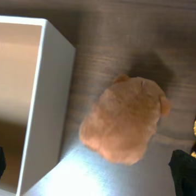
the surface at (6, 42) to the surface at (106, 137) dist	9.0 inches
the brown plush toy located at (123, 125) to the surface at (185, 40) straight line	6.3 inches
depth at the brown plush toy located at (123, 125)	6.8 inches
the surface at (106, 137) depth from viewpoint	7.2 inches
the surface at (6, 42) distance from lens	11.0 inches
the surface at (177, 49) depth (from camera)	9.8 inches
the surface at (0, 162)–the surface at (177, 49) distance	9.8 inches
